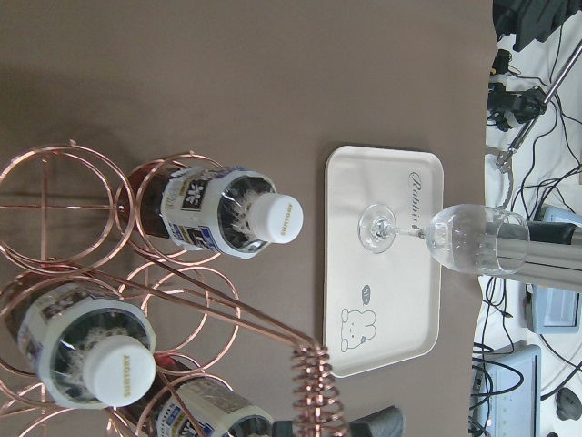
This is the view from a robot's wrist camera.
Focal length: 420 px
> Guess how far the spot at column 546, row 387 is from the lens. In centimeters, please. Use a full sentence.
Seen from the camera, the spot at column 546, row 387 lies at a depth of 107.8 centimeters.
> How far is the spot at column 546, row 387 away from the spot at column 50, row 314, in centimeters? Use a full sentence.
The 3D distance between the spot at column 546, row 387 and the spot at column 50, row 314 comes to 120.4 centimeters.
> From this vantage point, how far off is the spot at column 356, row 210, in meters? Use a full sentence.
Along the camera's viewing axis, the spot at column 356, row 210 is 0.575 meters out.
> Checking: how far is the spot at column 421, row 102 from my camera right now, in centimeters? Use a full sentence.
Seen from the camera, the spot at column 421, row 102 lies at a depth of 63.0 centimeters.
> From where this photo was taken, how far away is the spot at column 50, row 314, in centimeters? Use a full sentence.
Relative to the camera, the spot at column 50, row 314 sits at a depth of 25.6 centimeters.
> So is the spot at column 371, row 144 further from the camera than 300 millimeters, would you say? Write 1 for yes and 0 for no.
1
